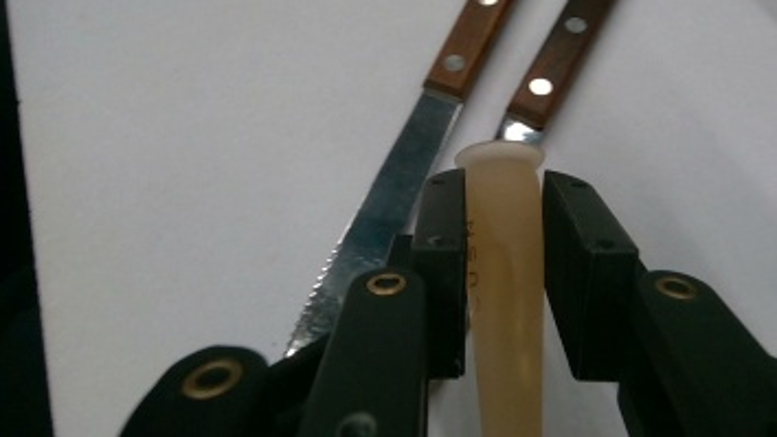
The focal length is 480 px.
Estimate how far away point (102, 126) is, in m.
0.147
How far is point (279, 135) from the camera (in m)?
0.145
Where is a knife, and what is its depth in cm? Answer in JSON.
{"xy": [383, 211], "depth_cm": 13.1}
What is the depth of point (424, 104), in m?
0.143
